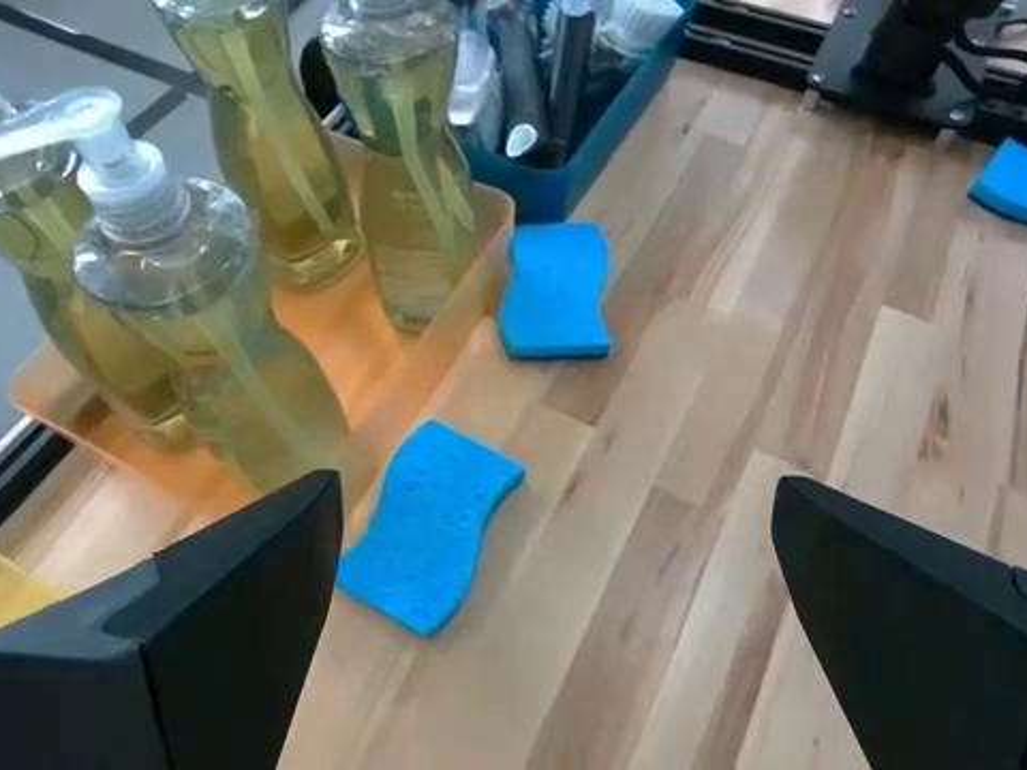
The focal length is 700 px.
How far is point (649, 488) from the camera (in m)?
0.401
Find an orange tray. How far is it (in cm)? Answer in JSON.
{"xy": [341, 324], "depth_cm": 46.6}
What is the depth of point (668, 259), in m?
0.493
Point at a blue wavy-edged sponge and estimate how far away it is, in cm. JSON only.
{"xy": [407, 567], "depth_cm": 36.3}
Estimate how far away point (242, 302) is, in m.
0.254
